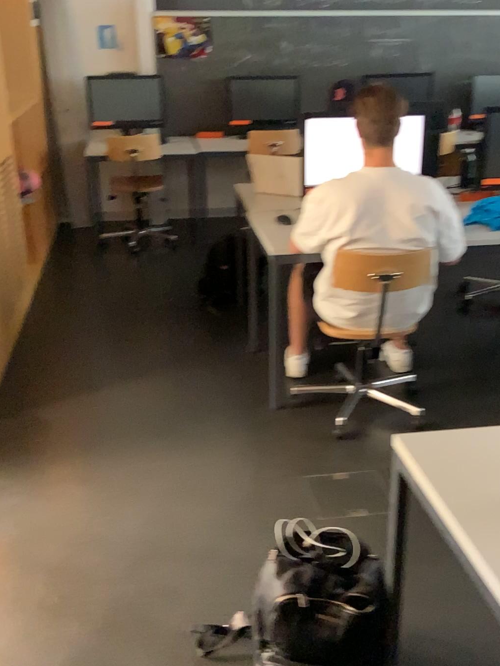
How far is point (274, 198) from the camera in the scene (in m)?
4.63

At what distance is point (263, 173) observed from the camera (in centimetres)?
490

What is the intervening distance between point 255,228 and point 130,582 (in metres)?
2.60

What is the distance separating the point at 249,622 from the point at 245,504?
2.07 ft

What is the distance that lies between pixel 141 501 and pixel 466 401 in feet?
4.84

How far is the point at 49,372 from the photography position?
375 centimetres

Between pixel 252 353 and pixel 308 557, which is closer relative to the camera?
pixel 308 557

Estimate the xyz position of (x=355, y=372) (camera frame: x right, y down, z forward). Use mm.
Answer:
(477, 177, 3524)

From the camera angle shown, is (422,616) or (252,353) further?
(252,353)

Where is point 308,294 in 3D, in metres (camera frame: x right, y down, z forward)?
(0.27, -0.18, 3.60)

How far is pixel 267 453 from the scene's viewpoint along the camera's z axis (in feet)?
9.96

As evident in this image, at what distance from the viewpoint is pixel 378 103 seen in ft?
12.6

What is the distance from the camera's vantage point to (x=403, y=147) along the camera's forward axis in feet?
10.00

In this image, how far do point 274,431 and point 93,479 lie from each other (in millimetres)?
757

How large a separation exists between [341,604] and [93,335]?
8.87 ft

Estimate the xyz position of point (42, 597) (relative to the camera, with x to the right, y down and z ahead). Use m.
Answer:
(-0.60, 0.77, 2.29)

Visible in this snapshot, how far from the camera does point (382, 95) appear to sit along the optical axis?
3.89 metres

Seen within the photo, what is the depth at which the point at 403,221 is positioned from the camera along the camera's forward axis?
2.78 metres

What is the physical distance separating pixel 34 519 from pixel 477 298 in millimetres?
2956

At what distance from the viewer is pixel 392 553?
1.78 meters
